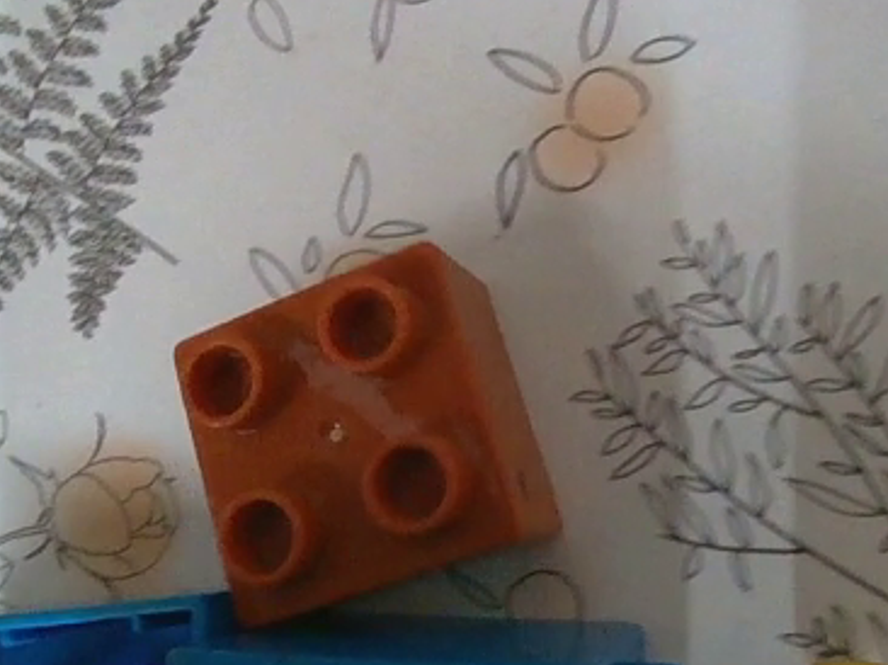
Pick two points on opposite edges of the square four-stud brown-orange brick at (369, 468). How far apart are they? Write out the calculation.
Physical size ~ 3.1 cm
Opposite edges: (312, 286), (404, 580)
Size in pixels = sqrt((404 - 312)**2 + (580 - 286)**2) = 308 px
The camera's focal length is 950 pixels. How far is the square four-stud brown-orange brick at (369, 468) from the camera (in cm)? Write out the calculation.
Distance from the camera = focal length * physical size / size in pixels = 950 * 3.1 / 308 = 9.6 cm
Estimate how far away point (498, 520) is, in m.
0.09
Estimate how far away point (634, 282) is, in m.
0.11
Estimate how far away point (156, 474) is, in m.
0.12
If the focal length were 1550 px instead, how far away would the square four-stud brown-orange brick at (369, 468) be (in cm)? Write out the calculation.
Distance from the camera = focal length * physical size / size in pixels = 1550 * 3.1 / 308 = 15.6 cm
